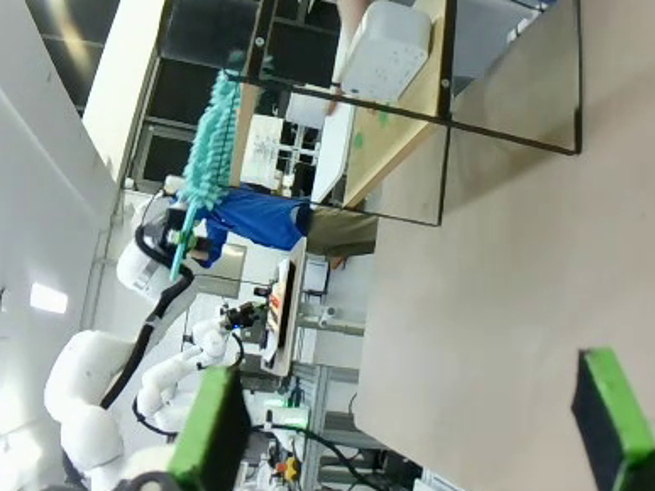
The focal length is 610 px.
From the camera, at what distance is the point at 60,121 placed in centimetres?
384.5

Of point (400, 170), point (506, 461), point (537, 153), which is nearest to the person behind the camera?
point (506, 461)

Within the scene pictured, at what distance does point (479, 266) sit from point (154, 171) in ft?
16.673

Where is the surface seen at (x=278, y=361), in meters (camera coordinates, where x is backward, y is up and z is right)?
(-2.510, -0.484, -0.208)

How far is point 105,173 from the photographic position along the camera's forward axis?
16.984ft

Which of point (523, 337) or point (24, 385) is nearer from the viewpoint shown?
point (523, 337)

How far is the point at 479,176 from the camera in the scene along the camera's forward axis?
828 millimetres

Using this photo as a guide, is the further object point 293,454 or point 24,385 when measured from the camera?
point 24,385

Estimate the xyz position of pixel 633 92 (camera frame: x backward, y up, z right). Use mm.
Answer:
(-492, 137, 278)

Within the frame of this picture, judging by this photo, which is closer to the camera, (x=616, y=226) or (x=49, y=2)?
(x=616, y=226)

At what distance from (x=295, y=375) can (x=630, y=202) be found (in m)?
2.287

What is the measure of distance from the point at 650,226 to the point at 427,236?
574 mm

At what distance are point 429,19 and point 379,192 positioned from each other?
0.766m

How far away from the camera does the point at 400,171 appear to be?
1254 millimetres

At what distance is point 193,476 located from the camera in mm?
117

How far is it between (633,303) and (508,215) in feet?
0.919

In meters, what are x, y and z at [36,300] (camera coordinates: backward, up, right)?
(-4.015, -0.415, -2.083)

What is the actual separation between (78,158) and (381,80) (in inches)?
170.84

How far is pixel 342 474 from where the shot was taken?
2657 mm

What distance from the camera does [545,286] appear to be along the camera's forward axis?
1.992 feet

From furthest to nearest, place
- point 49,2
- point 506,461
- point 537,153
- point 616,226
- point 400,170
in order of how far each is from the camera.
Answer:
1. point 49,2
2. point 400,170
3. point 537,153
4. point 506,461
5. point 616,226

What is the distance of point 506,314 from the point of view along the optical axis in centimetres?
68.6

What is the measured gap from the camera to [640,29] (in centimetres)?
48.8
